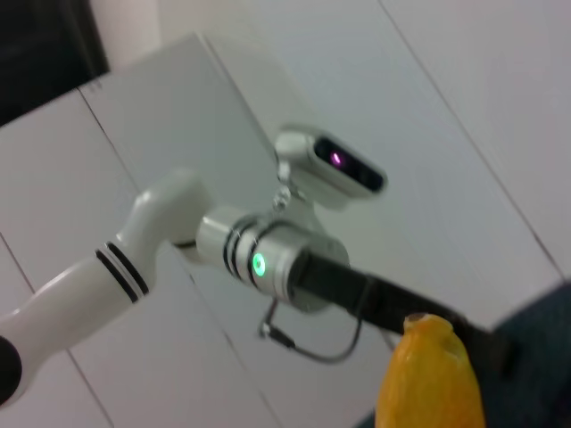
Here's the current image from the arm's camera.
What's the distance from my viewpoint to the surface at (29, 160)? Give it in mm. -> I'd estimate 1415 mm.
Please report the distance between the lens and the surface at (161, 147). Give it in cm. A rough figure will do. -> 144 cm.
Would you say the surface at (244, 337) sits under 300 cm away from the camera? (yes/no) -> Yes.
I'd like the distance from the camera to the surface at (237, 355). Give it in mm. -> 1450 mm from the camera.
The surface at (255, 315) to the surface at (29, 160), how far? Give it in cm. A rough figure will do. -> About 72 cm apart.
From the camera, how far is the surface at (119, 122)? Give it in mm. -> 1439 mm, roughly.
